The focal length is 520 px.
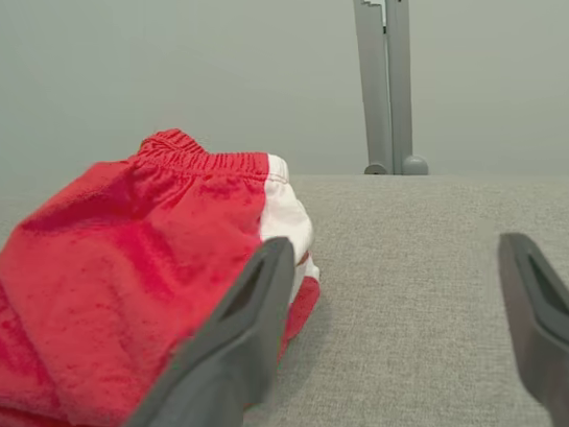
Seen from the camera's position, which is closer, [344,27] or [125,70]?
[344,27]

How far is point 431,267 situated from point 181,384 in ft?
0.84

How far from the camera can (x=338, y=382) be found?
0.812 ft

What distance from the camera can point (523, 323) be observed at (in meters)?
0.08

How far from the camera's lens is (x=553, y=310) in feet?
0.26

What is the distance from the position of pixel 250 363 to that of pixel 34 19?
2.919 feet

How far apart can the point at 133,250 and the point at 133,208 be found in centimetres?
2.6

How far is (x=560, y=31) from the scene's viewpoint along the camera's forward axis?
0.62 metres

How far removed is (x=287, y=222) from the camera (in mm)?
259

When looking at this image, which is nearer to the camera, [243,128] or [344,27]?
[344,27]

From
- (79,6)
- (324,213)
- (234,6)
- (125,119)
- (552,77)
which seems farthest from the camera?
(125,119)

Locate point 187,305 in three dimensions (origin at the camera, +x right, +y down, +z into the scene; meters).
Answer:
(-0.038, 0.037, 0.218)

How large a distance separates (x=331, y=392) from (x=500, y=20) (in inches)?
22.94

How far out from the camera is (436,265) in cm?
31.1

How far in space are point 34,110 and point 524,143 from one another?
0.78 meters

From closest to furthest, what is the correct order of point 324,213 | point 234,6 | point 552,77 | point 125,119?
point 324,213 < point 552,77 < point 234,6 < point 125,119

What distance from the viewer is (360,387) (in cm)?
24.2

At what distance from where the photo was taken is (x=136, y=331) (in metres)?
0.22

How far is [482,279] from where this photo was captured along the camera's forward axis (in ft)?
0.96

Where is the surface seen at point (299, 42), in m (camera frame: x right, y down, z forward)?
(0.022, -0.240, 0.729)

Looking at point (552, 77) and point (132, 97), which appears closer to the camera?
point (552, 77)

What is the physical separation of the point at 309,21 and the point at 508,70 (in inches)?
11.13

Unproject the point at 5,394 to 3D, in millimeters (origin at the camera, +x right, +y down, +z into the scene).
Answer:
(-108, 71, 222)
